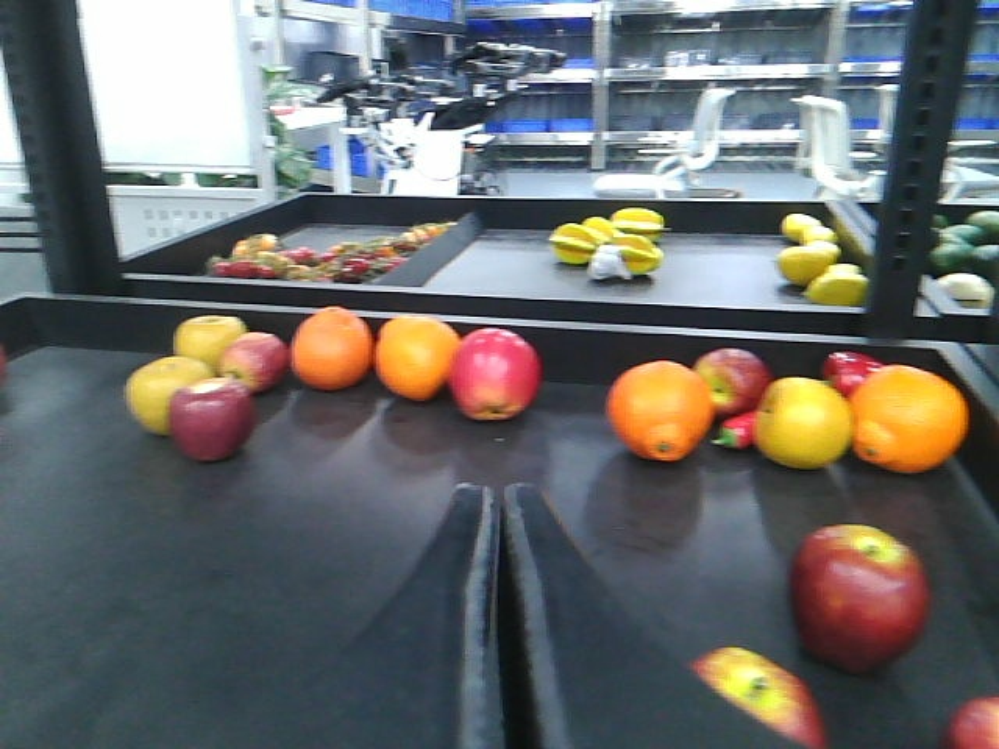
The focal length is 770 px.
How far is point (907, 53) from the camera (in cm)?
74.1
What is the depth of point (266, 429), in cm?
81.3
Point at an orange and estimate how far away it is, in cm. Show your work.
Pixel: (661, 412)
Endpoints: (625, 372), (696, 444)
Size in pixels = √((696 - 625)² + (444 - 372)²) = 101 px
Physical size ≈ 9.2 cm
Depth = focal length × physical size / size in pixels = 770 × 9.2 / 101 = 70.1 cm
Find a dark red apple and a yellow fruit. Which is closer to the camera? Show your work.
Dark red apple: pixel (859, 581), depth ≈ 44.6 cm
Yellow fruit: pixel (803, 417), depth ≈ 67.1 cm
Depths: 44.6 < 67.1
Answer: dark red apple
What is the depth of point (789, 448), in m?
0.679
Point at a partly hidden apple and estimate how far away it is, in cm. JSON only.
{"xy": [760, 687], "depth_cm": 36.5}
